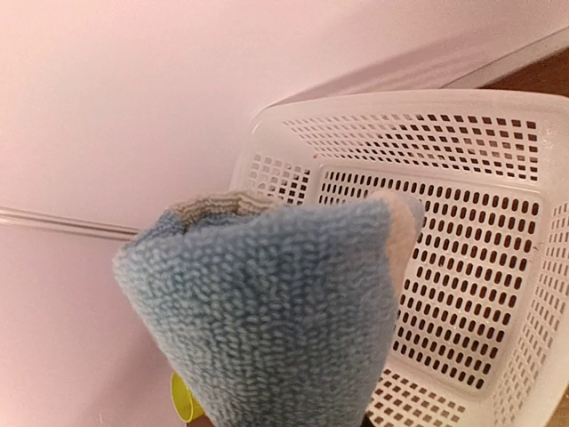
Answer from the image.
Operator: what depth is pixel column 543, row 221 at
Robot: 7.3 inches
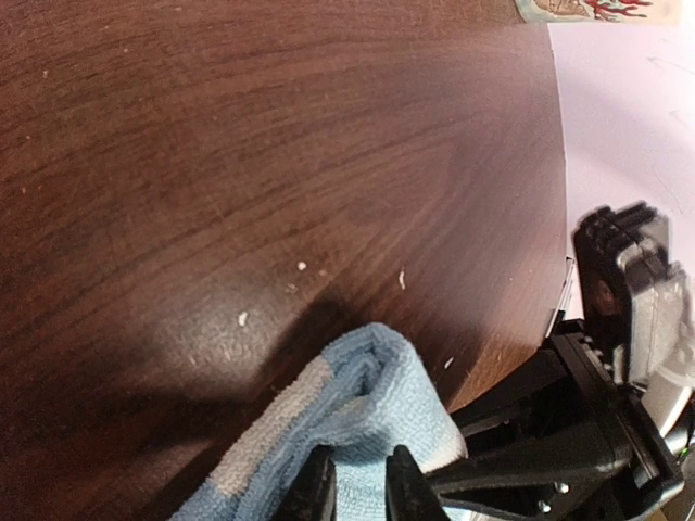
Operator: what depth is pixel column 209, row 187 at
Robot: 2.8 inches
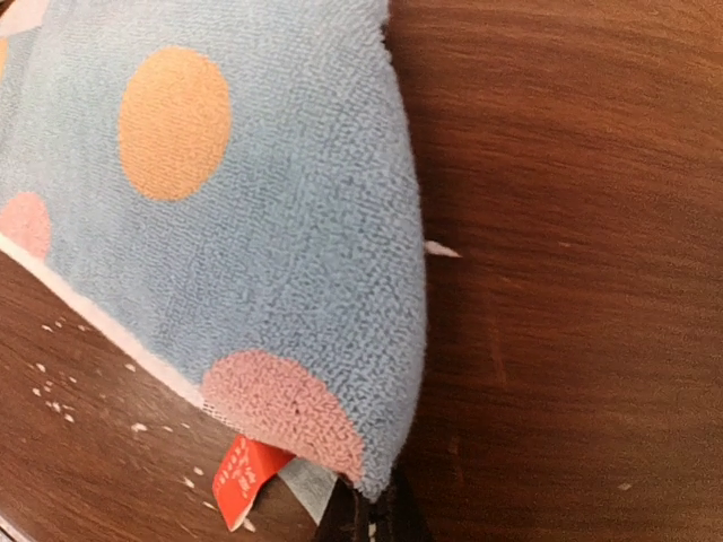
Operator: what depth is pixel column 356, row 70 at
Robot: 3.3 inches
